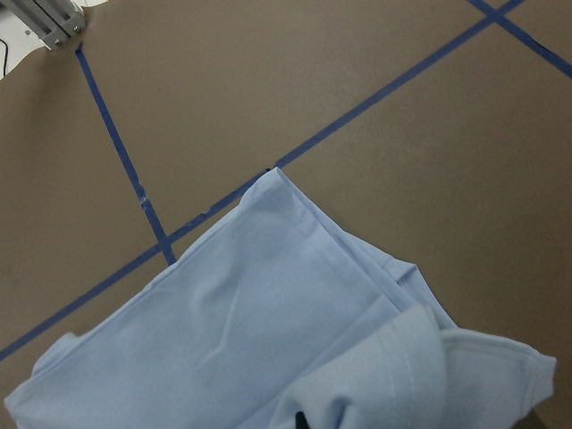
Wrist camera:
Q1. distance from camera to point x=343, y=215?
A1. In this image, the depth of point x=343, y=215 is roughly 13.7 in.

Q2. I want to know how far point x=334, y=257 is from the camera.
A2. Point x=334, y=257 has a depth from the camera of 13.2 in.

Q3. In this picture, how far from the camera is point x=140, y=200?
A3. The estimated depth of point x=140, y=200 from the camera is 16.4 in.

